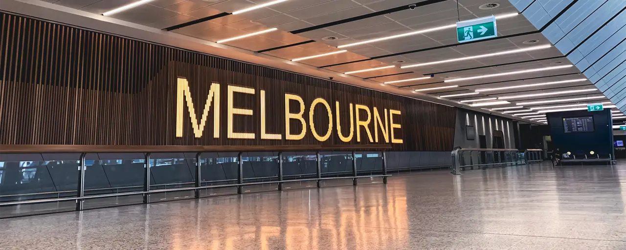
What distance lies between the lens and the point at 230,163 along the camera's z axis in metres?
13.2

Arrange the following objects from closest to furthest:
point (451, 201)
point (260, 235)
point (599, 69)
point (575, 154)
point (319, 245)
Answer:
1. point (319, 245)
2. point (260, 235)
3. point (451, 201)
4. point (599, 69)
5. point (575, 154)

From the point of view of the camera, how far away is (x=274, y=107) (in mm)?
13266

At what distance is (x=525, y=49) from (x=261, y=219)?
35.8 feet

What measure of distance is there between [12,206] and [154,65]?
4.50 meters

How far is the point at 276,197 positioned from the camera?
660 centimetres

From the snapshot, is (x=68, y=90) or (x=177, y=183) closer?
(x=68, y=90)

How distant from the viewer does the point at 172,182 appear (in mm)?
11523

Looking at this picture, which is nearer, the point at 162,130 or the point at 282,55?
the point at 162,130

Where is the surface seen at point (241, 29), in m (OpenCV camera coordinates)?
(-1.75, -2.34, 9.66)

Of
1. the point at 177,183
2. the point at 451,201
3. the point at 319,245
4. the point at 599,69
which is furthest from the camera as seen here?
the point at 599,69

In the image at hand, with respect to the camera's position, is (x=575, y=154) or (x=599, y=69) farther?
(x=575, y=154)

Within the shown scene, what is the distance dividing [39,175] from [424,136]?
1750 centimetres

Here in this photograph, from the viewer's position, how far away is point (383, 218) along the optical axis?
3602mm

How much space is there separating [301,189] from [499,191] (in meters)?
4.00

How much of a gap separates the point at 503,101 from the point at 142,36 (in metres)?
20.5

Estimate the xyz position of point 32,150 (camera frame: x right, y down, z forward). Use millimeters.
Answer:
(-3407, 312, 4797)

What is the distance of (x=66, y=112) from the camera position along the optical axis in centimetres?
858

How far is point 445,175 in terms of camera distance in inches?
562

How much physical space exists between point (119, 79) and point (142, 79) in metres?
0.56

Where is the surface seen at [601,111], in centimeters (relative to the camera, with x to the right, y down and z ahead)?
(1511, -73, 2066)

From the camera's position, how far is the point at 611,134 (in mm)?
20156

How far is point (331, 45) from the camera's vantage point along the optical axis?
10836 mm
